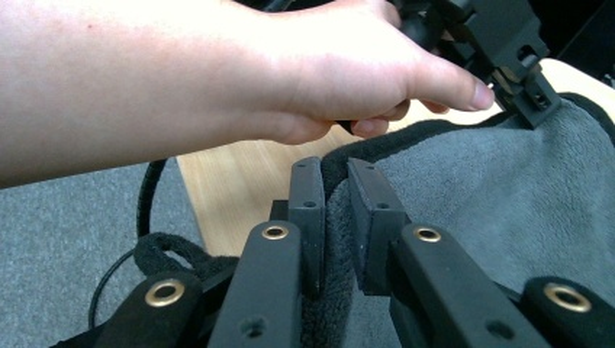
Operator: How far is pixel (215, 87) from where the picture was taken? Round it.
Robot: Pixel (215, 87) sits about 13 centimeters away.
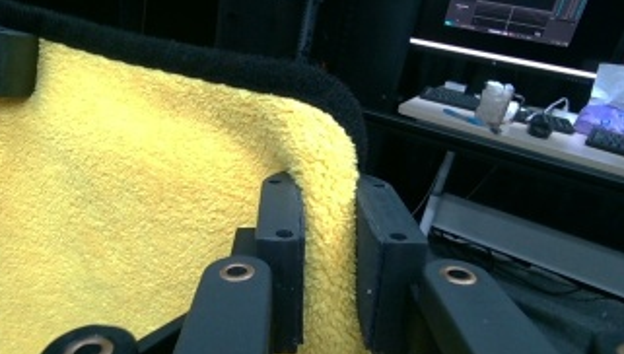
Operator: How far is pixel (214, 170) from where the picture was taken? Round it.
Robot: Pixel (214, 170) sits about 11 centimeters away.
